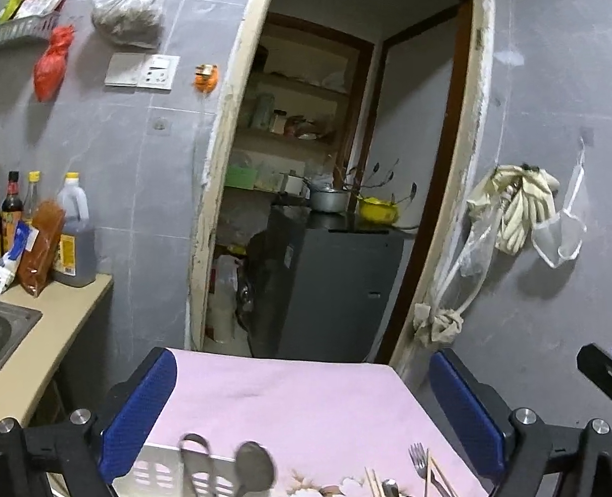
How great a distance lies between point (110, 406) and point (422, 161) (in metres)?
1.455

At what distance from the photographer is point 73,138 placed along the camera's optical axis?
1.807 feet

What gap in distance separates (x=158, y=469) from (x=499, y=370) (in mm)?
907

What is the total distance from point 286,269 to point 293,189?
2.719 ft

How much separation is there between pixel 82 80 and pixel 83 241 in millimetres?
391

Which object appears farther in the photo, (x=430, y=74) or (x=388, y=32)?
(x=388, y=32)

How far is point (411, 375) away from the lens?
104.8 cm

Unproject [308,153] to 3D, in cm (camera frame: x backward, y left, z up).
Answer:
(-205.8, -1.4, 64.6)

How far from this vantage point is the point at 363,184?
1872 mm

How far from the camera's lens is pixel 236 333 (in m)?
1.830

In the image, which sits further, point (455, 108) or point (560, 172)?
point (455, 108)

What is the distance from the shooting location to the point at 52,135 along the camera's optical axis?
528mm

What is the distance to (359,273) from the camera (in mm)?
1298

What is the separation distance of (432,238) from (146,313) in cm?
88.6

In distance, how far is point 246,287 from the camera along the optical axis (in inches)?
71.15

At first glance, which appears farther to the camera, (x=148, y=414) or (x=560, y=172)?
(x=560, y=172)

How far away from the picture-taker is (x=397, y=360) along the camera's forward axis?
41.17 inches

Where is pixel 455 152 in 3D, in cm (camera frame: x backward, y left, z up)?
(-88.6, -47.8, 31.3)

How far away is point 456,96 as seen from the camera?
0.875 meters

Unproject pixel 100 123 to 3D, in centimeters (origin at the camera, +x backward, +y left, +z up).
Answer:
(-56.4, 47.4, 29.6)

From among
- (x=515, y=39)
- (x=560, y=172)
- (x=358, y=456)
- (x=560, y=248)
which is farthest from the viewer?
(x=515, y=39)

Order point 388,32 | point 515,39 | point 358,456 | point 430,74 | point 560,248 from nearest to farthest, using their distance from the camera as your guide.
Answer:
point 358,456 → point 560,248 → point 515,39 → point 430,74 → point 388,32

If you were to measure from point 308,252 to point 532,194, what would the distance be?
31.84 inches
